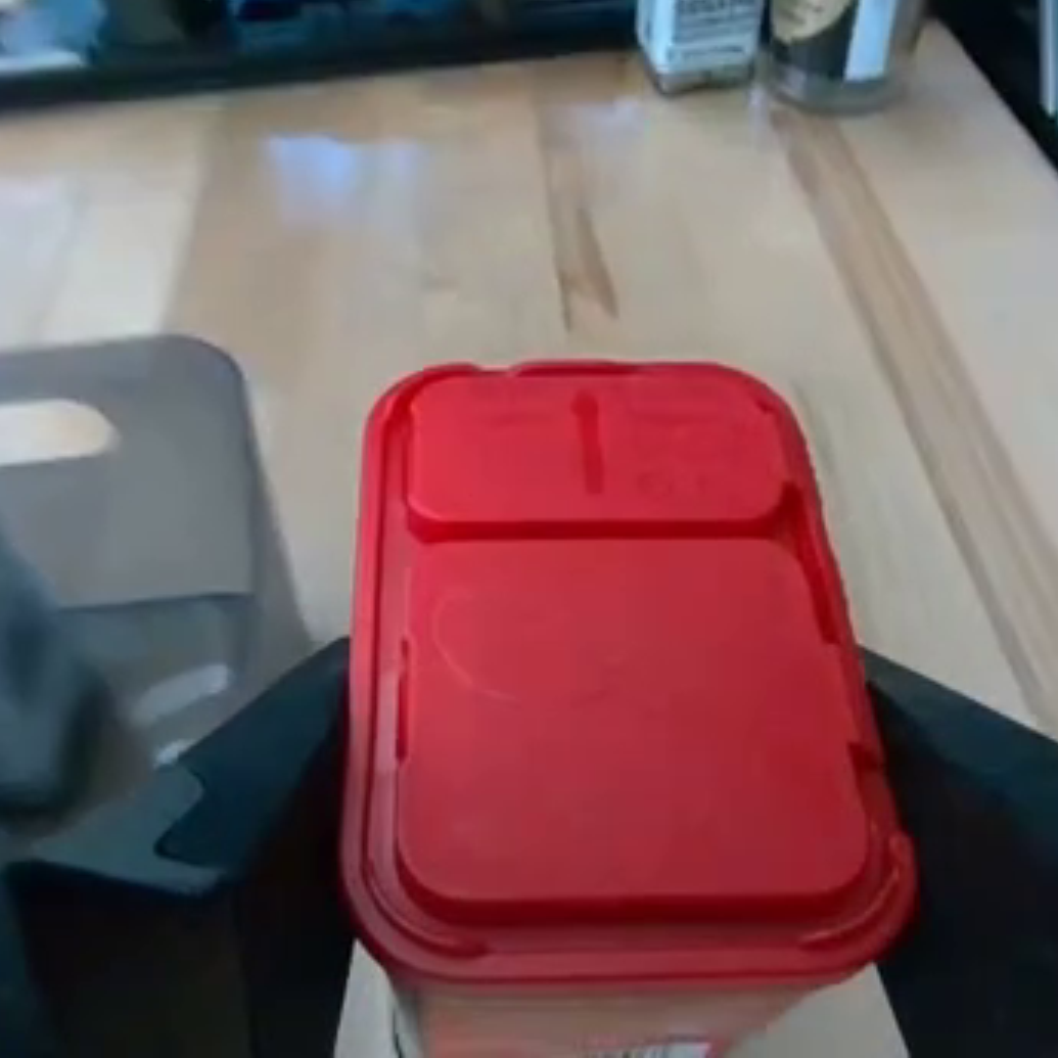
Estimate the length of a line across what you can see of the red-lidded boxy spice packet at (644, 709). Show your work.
Actual size ~ 4.4 cm
Edge pixels: (348, 709), (872, 709)
Apparent size = 872 - 348 = 524 px
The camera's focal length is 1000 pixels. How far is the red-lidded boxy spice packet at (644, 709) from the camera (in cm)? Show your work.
Distance from the camera = focal length * actual size / apparent size = 1000 * 4.4 / 524 = 8.4 cm
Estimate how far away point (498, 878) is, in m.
0.074
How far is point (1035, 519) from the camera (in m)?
0.263
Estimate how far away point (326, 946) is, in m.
0.082
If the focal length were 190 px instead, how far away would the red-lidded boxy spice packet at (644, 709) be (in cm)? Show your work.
Distance from the camera = focal length * actual size / apparent size = 190 * 4.4 / 524 = 1.6 cm
